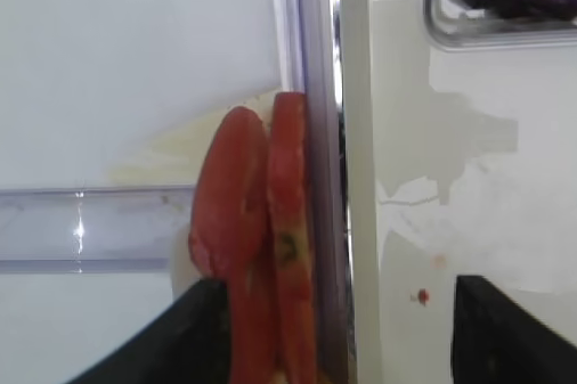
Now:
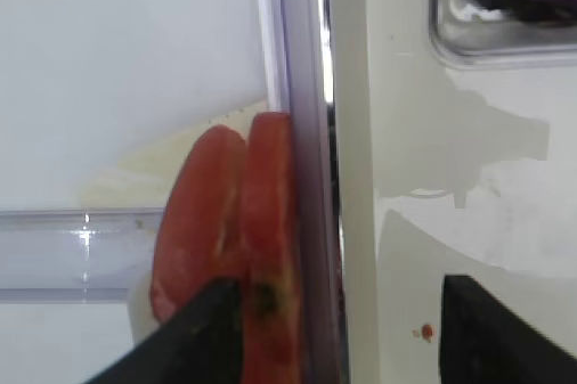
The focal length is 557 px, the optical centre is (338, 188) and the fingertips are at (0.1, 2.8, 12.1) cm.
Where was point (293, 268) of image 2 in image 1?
[308, 228]
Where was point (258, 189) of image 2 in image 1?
[281, 150]
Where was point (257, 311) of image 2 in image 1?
[279, 258]
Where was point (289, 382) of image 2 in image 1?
[306, 321]
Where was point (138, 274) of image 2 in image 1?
[164, 245]
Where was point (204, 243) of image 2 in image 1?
[233, 202]
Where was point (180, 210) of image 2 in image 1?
[213, 173]
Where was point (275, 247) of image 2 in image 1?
[295, 202]
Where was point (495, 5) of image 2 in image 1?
[478, 3]
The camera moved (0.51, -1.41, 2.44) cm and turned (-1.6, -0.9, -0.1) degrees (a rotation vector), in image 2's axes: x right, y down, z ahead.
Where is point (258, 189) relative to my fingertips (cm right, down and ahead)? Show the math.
In image 1: (281, 150)
Lens distortion: small
Corrected for the turn = (281, 150) rotated by (1.6, 0.9, 0.1) degrees = (290, 134)
Parallax in y = 134 - 189 = -55 px
Pixels from centre = 134 - 188 = -54 px
Depth = (focal length * move down - pixels from centre * move ahead) / parallax = (557 * (-1.41) - (-54) * 2.44) / (-55) = (-785.37 - (-131.76)) / (-55) = -653.61 / (-55) = 11.9 cm
Right of the camera = (x - centre x) * depth / focal length = (258 - 338) * 11.9 / 557 = -1.7 cm
Down from the camera = (y - centre y) * depth / focal length = (189 - 188) * 11.9 / 557 = 0.0 cm
Offset = (right, down, depth) - fingertips = (-1.7, 0.0, 11.9) - (0.1, 2.8, 12.1) = (-1.8, -2.8, -0.2) cm
If I closed now, would that point be between the fingertips? no
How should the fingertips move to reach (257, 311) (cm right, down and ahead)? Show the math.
In image 1: (279, 258)
Lens distortion: small
Corrected for the turn = (279, 258) rotated by (1.6, 0.9, 0.1) degrees = (288, 242)
Parallax in y = 242 - 311 = -69 px
Pixels from centre = 242 - 188 = 54 px
Depth = (focal length * move down - pixels from centre * move ahead) / parallax = (557 * (-1.41) - 54 * 2.44) / (-69) = (-785.37 - 131.76) / (-69) = -917.13 / (-69) = 13.3 cm
Right of the camera = (x - centre x) * depth / focal length = (257 - 338) * 13.3 / 557 = -1.9 cm
Down from the camera = (y - centre y) * depth / focal length = (311 - 188) * 13.3 / 557 = 2.9 cm
Offset = (right, down, depth) - fingertips = (-1.9, 2.9, 13.3) - (0.1, 2.8, 12.1) = (-2.0, 0.1, 1.2) cm
If I closed now, would that point be between the fingertips? maybe
